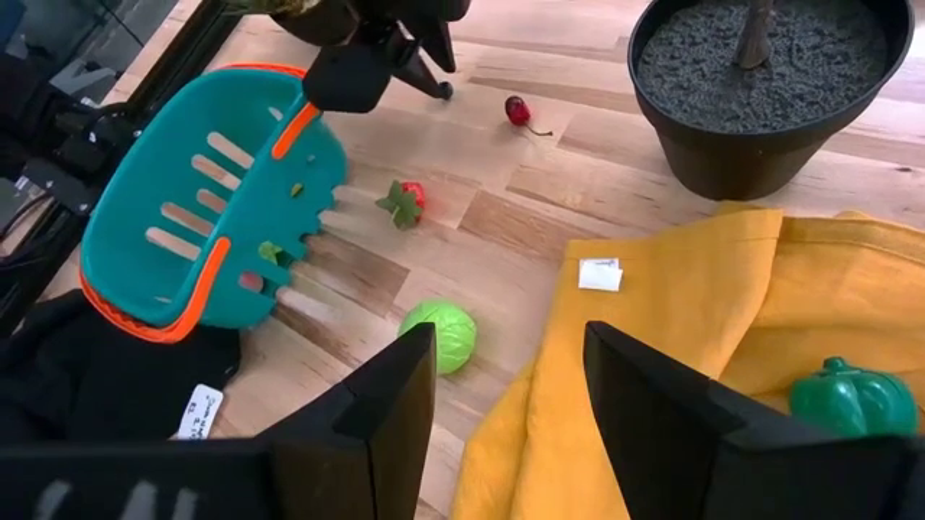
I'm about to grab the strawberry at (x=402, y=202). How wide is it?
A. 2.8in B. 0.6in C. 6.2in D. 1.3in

D. 1.3in

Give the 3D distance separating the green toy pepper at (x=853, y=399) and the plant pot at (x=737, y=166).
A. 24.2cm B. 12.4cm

B. 12.4cm

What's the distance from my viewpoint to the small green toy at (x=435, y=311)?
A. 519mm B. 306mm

B. 306mm

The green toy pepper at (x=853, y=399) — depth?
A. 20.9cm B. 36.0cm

A. 20.9cm

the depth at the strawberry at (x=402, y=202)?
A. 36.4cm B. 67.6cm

A. 36.4cm

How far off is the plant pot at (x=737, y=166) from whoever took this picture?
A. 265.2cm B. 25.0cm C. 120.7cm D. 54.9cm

B. 25.0cm

